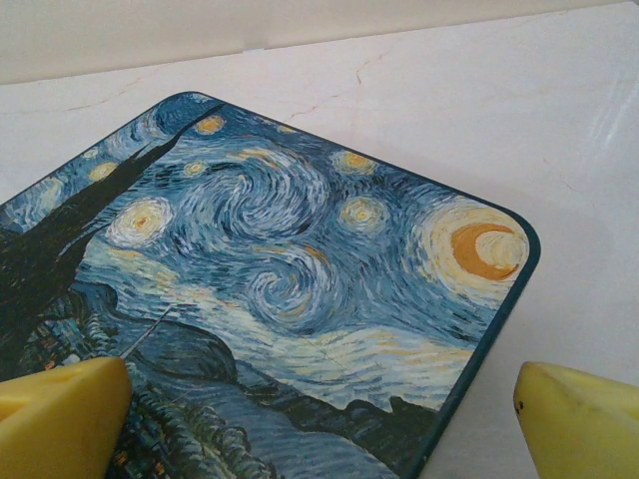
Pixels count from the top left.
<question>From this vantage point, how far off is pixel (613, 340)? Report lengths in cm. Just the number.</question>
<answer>16</answer>
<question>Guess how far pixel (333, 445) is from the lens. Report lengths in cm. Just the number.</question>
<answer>8</answer>
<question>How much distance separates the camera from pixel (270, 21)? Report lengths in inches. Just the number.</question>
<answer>16</answer>
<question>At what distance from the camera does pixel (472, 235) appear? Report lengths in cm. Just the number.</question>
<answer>11</answer>
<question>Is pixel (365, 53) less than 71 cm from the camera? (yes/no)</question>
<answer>yes</answer>
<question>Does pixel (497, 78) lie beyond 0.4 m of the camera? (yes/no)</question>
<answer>no</answer>
